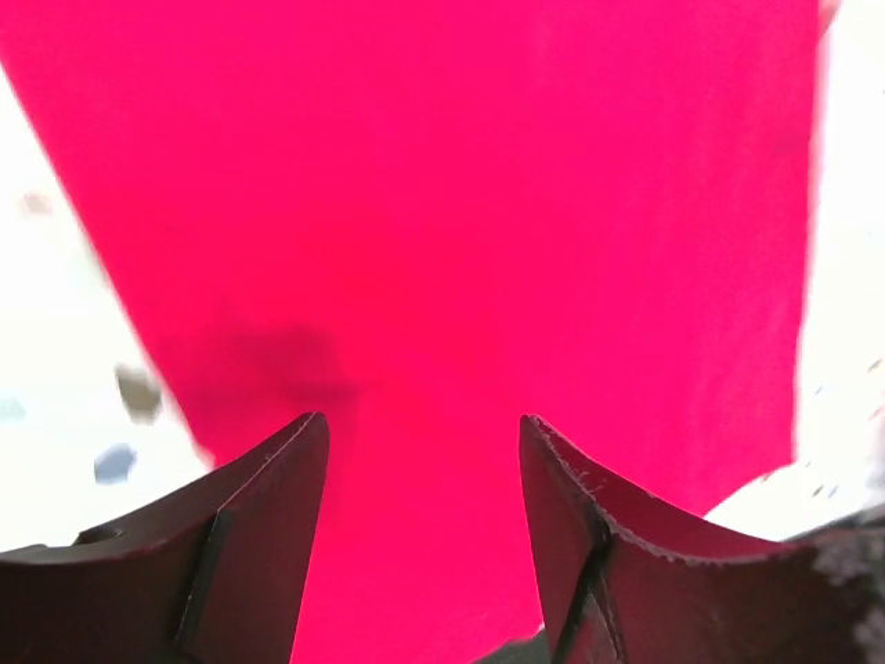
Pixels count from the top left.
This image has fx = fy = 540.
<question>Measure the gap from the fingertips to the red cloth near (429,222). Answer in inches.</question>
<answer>Approx. 3.3 in</answer>
